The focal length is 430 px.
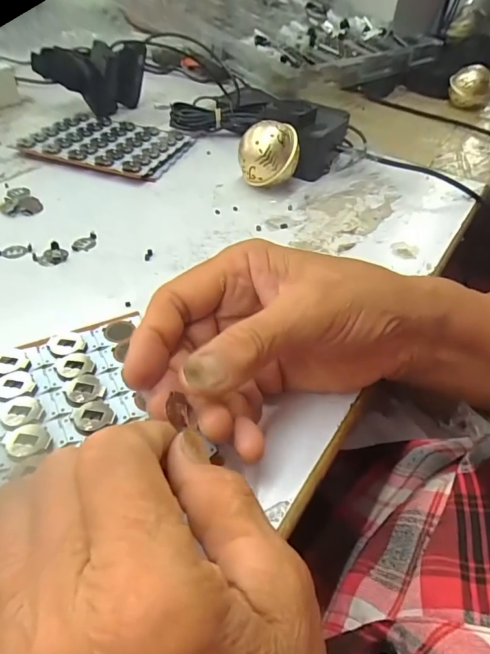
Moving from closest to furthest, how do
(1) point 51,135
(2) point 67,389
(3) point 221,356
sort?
(3) point 221,356 → (2) point 67,389 → (1) point 51,135

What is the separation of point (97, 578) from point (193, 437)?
0.218 feet

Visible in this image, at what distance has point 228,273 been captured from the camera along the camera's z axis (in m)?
0.204

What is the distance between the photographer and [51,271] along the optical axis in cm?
30.3

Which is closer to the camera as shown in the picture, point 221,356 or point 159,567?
point 159,567

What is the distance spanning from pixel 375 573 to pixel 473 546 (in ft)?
0.173

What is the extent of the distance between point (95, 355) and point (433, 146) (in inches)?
18.83

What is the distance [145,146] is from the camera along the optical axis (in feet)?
1.452

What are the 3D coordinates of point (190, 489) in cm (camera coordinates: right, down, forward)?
(-1.8, 5.3, 14.2)

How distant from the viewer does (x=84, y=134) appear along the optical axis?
0.457m

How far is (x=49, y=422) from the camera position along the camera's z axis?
20.9 cm

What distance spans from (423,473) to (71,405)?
0.850 feet

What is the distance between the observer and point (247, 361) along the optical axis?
17.5cm

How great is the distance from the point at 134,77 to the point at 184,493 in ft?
1.761

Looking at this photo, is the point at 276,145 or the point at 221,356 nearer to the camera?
the point at 221,356

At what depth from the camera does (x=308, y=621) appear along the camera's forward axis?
118 mm

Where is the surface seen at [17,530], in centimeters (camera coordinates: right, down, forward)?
(-6.7, 5.9, 12.6)

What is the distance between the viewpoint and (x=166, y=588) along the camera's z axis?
0.097m

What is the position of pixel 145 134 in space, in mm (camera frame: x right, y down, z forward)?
(-107, -205, 462)

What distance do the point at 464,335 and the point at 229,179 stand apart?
277 millimetres

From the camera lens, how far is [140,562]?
10.1 cm

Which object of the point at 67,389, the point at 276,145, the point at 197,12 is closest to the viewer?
the point at 67,389

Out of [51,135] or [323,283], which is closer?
[323,283]
